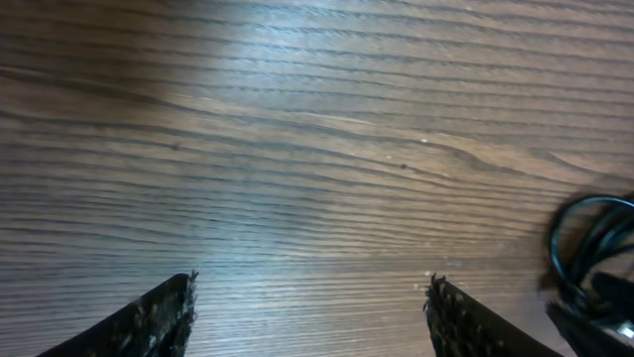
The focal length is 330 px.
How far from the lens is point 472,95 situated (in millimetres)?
156

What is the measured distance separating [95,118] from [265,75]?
0.062m

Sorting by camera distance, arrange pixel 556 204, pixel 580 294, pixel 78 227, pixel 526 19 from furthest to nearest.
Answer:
1. pixel 580 294
2. pixel 556 204
3. pixel 526 19
4. pixel 78 227

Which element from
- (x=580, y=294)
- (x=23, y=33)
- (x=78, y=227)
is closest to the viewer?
(x=23, y=33)

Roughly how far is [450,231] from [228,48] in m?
0.152

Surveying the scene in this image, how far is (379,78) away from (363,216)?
67 mm

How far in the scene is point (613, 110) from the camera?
0.190 metres

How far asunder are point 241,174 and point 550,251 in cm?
22.3

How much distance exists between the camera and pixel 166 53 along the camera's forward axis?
0.112 meters

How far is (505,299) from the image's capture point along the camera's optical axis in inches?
9.35

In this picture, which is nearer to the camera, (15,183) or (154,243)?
(15,183)

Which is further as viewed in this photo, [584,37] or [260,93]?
[584,37]

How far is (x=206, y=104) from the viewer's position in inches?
4.81

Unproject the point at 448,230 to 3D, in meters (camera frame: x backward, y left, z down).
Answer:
(-0.189, -0.076, 0.030)

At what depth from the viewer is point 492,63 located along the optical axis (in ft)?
0.500

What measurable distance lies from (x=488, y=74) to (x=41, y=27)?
6.86 inches

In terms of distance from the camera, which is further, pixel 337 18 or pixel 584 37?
pixel 584 37

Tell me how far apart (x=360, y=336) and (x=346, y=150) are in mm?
125

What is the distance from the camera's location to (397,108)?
0.147 metres

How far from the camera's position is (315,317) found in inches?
7.30

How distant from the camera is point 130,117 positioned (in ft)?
0.381

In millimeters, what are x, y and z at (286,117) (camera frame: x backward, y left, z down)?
(-133, 12, -25)

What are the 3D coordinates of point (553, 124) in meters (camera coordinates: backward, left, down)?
(-0.180, -0.131, -0.030)
